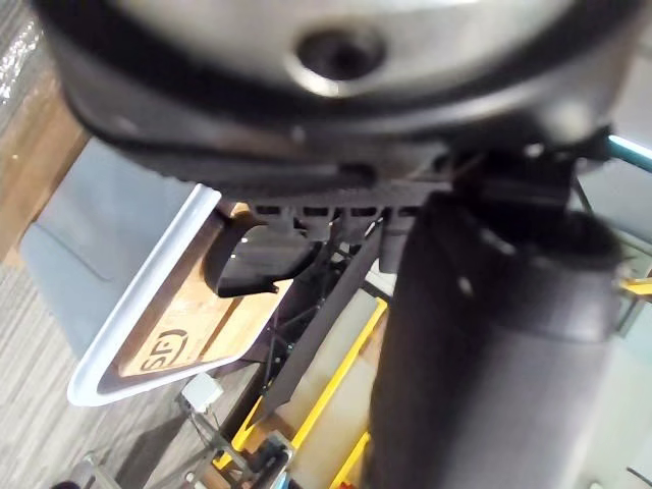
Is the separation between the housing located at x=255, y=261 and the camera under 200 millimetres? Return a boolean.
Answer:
False
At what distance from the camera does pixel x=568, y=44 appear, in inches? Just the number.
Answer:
1.7
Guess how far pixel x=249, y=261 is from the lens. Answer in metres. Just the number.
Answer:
0.525
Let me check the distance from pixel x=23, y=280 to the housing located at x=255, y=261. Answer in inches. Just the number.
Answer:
27.6
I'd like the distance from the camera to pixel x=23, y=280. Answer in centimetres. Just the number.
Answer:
77.4
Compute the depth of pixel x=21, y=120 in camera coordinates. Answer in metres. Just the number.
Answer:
0.542
